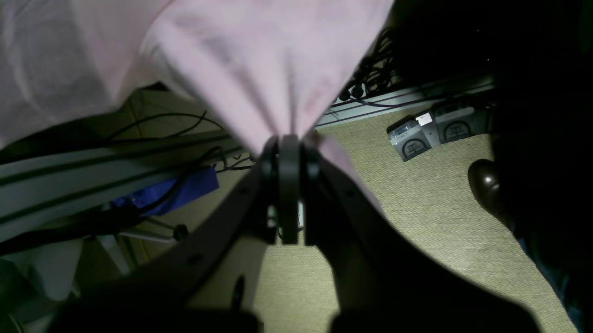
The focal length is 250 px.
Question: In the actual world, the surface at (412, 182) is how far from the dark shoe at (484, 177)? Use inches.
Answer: 7.7 in

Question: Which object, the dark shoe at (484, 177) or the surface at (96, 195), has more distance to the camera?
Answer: the dark shoe at (484, 177)

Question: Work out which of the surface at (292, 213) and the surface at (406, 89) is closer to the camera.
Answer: the surface at (292, 213)

